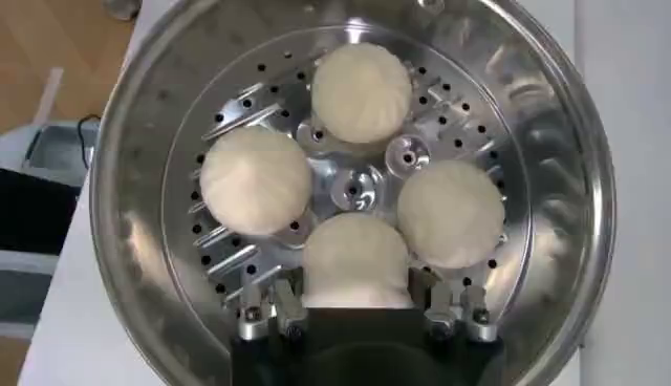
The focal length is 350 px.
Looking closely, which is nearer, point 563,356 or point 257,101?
point 563,356

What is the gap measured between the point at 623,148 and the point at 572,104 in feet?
0.804

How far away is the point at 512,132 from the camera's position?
27.4cm

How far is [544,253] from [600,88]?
0.316 metres

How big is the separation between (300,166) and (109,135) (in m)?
0.110

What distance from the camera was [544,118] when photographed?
0.239 metres

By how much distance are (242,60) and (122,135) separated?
0.122 metres

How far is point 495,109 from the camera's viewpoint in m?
0.280

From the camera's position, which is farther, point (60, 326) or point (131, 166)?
point (60, 326)

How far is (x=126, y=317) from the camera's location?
0.167m

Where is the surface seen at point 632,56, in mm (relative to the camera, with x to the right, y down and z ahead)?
(332, -163, 390)

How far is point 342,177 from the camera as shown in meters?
0.269

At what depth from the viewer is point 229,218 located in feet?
0.734

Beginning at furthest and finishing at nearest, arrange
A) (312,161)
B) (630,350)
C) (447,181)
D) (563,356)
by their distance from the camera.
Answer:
1. (630,350)
2. (312,161)
3. (447,181)
4. (563,356)

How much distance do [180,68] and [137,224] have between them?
0.107m

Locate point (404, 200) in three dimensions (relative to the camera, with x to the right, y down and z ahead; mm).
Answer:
(46, 1, 248)

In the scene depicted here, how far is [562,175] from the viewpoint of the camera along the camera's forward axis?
9.13 inches

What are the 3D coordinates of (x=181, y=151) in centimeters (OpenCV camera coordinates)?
(-11.7, -3.6, 25.7)

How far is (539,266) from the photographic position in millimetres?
246

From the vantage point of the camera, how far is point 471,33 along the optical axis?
0.825 feet

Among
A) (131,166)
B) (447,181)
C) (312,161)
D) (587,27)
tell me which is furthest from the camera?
(587,27)

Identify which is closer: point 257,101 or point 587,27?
point 257,101

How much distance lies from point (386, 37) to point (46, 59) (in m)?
1.472
